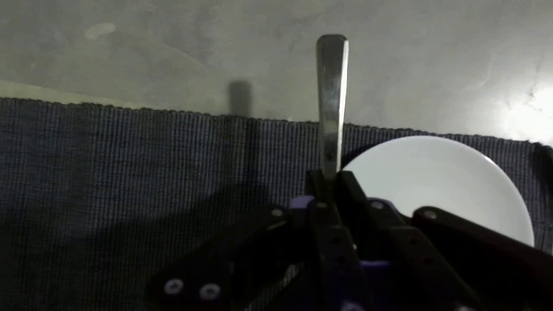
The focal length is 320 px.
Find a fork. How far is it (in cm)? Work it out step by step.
Position in the image: (331, 99)
Edges: (332, 34), (332, 179)
Span in the image = 179 - 34 = 145 px
Actual span ~ 7.5 cm
Depth = focal length * actual span / span in the image = 320 * 7.5 / 145 = 16.6 cm
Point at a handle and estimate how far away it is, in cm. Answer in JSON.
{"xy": [332, 65], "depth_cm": 16.2}
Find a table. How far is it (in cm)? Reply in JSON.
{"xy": [182, 47], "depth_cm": 22.4}
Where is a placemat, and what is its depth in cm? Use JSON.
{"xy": [129, 155], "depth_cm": 21.8}
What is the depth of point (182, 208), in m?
0.21
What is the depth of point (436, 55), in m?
0.22
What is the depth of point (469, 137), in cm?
21.7
